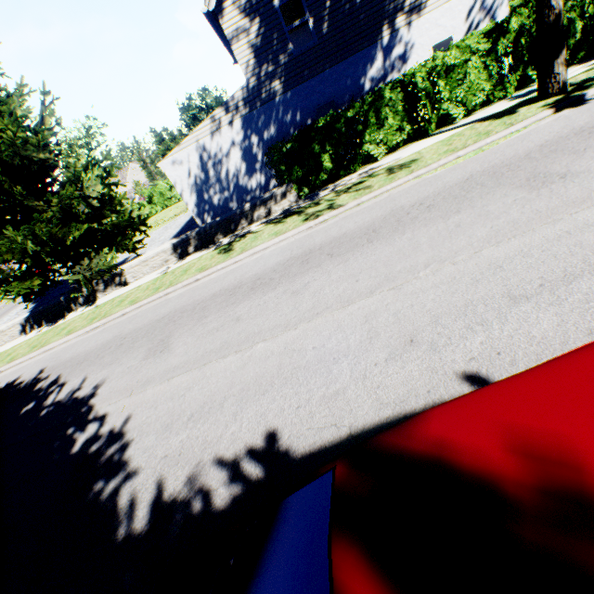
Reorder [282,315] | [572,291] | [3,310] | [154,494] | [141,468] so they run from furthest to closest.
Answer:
[3,310] > [282,315] > [141,468] > [154,494] > [572,291]

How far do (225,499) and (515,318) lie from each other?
141 inches

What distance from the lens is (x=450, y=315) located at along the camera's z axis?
363 cm

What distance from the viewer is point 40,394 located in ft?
23.6

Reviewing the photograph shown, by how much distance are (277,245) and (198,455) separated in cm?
602

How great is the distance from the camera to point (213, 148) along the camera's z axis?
13086 millimetres

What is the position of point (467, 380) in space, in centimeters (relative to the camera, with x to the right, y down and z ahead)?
(165, 81, 288)

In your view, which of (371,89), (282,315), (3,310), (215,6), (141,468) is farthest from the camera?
(3,310)

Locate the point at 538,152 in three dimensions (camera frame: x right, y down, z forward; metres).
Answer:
(4.94, -2.95, 6.07)

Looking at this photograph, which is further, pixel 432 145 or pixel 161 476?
pixel 432 145

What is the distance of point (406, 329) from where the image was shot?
374 centimetres

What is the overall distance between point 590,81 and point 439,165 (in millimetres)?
4516

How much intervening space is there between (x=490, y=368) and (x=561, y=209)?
10.3 feet

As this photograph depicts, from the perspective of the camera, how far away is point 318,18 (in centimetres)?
1115

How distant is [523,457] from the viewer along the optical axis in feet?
2.88

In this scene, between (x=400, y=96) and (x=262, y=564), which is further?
(x=400, y=96)

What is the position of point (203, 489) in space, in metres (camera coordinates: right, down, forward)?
(-1.00, 2.06, 3.18)

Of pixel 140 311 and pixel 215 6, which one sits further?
pixel 215 6

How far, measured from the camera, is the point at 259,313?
5738 mm

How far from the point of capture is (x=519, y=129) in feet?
24.8

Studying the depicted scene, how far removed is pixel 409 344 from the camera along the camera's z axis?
354 centimetres

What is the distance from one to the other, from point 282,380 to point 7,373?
37.0 feet

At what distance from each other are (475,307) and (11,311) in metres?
30.9
